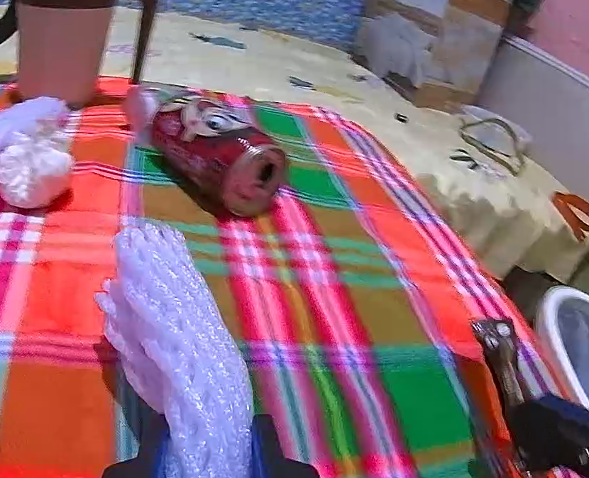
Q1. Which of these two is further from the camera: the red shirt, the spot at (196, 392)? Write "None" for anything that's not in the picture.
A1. None

